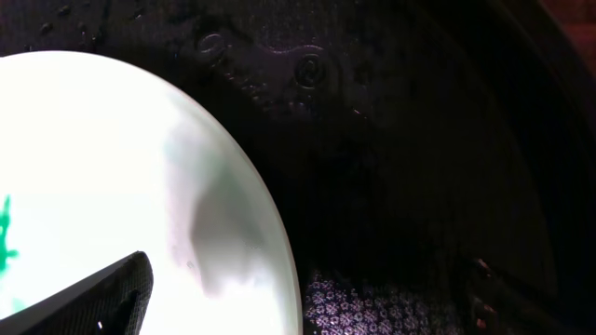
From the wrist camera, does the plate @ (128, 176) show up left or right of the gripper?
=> left
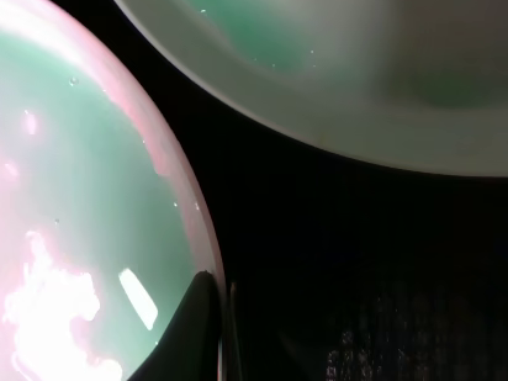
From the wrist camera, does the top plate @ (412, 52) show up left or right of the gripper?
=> right
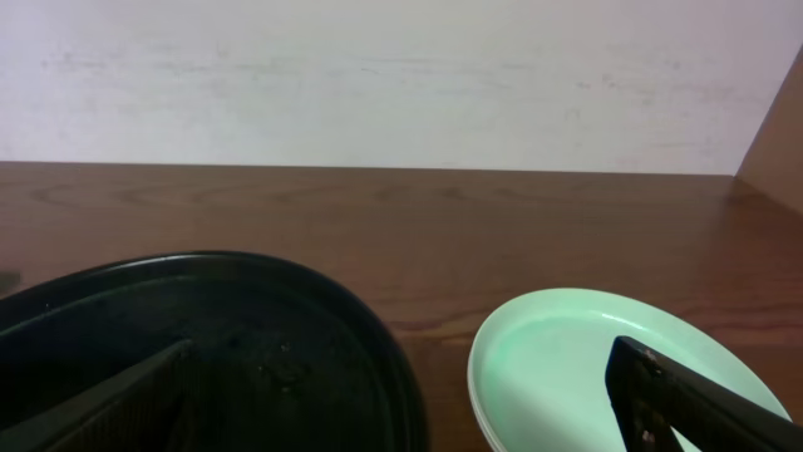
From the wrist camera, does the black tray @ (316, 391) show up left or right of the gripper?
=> left
